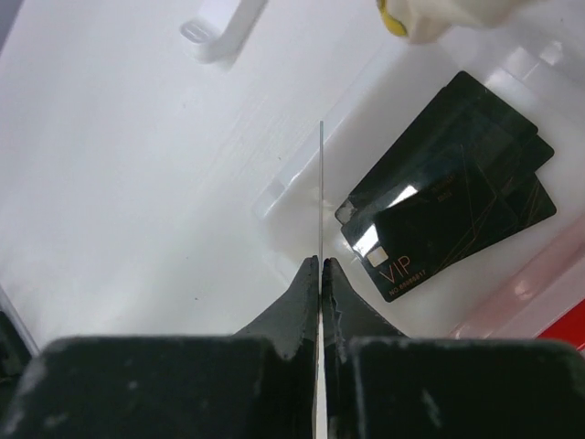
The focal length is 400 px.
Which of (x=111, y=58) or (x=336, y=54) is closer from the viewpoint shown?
(x=336, y=54)

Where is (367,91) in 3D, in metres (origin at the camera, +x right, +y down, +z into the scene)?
(0.047, -0.079, 0.240)

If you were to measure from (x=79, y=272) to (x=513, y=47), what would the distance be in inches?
15.11

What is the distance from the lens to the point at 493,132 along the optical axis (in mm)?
203

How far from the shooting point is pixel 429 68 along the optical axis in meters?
0.222

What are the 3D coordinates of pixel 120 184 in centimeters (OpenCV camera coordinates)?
(-14.5, -3.0, 34.8)

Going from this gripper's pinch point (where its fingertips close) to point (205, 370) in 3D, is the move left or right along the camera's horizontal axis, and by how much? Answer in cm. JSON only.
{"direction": "left", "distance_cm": 1.8}

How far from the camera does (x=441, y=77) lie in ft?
0.719

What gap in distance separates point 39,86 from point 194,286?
0.257 meters

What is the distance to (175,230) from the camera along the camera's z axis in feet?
1.044

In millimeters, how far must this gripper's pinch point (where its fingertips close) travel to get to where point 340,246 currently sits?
100

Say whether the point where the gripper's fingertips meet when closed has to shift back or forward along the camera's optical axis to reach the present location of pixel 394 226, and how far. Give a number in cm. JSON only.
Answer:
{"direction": "forward", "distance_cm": 7.8}

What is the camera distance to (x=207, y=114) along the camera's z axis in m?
0.300

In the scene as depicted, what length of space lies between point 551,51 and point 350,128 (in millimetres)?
115

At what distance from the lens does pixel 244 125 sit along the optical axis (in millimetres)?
285

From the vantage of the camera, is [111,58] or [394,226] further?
[111,58]

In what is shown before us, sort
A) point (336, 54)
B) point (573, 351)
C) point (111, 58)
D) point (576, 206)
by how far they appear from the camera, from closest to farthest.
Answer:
point (573, 351)
point (576, 206)
point (336, 54)
point (111, 58)

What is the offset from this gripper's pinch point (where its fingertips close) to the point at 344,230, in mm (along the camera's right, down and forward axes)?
(22, -11, 96)

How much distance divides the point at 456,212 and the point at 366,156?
0.065 meters

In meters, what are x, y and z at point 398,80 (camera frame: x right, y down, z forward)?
(0.063, -0.083, 0.231)

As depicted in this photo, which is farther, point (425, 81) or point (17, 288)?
point (17, 288)

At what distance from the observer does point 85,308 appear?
1.228ft

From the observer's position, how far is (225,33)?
270mm

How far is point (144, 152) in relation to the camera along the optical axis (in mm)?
332

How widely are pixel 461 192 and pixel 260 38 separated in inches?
6.78

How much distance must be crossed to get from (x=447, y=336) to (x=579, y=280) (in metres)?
0.106

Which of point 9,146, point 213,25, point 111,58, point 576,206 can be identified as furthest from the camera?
point 9,146
